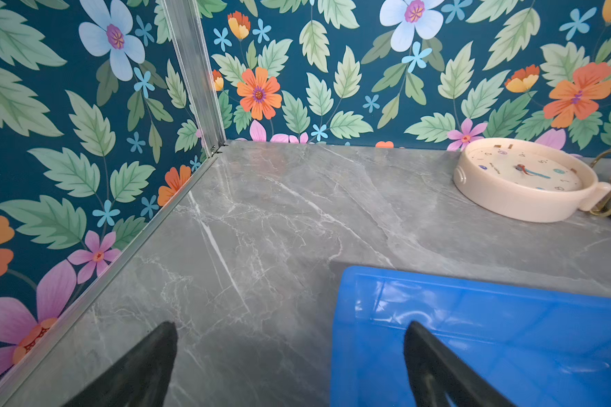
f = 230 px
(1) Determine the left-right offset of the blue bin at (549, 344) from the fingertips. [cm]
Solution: Just about 18.0 cm to the right.
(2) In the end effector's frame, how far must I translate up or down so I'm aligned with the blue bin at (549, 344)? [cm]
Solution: It's 6.6 cm down.
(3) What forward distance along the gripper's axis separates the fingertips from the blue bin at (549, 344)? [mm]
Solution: Something like 38 mm.
